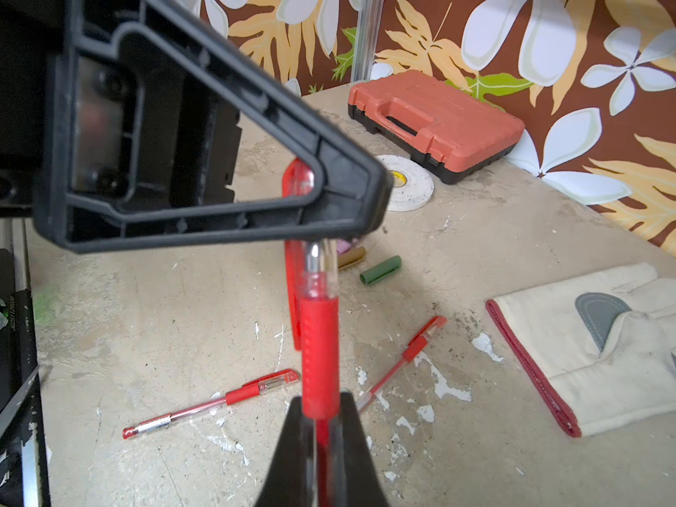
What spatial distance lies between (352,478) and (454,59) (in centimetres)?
68.3

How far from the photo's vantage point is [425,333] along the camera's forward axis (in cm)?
30.2

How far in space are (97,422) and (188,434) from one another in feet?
0.259

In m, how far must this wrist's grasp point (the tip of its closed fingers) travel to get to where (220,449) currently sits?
0.189

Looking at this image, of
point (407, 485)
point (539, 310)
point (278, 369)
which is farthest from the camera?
point (539, 310)

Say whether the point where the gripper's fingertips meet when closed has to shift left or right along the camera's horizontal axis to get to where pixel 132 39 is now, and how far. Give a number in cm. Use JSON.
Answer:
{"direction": "left", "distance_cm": 3.6}

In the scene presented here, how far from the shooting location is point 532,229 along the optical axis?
427 millimetres

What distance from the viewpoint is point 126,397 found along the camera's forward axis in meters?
0.241

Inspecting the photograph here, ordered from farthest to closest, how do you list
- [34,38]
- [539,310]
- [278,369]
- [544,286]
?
1. [544,286]
2. [539,310]
3. [278,369]
4. [34,38]

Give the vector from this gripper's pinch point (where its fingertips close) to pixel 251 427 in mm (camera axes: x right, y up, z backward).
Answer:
(-66, -90, -145)

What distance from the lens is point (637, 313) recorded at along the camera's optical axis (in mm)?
332

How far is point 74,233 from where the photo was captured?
67mm

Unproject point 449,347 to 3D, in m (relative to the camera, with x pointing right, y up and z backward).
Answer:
(0.113, -0.090, -0.305)

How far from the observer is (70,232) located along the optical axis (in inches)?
2.61

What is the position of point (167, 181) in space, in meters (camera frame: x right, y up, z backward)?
(-0.049, 0.019, -0.077)

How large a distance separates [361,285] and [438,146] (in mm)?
255

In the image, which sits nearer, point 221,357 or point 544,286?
point 221,357

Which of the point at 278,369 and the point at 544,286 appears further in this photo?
the point at 544,286

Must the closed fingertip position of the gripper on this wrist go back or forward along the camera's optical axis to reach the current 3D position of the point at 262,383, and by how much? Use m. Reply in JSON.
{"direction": "forward", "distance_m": 0.159}

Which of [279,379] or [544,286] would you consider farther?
[544,286]

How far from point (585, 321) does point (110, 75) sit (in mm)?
426

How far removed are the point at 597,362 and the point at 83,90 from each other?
1.349 ft

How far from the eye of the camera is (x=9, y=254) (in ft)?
0.991

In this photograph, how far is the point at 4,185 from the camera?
0.065m

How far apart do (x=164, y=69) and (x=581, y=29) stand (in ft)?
1.911

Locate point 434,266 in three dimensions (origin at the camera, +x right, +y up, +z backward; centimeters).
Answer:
(11.9, -1.5, -36.8)

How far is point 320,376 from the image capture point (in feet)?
0.279
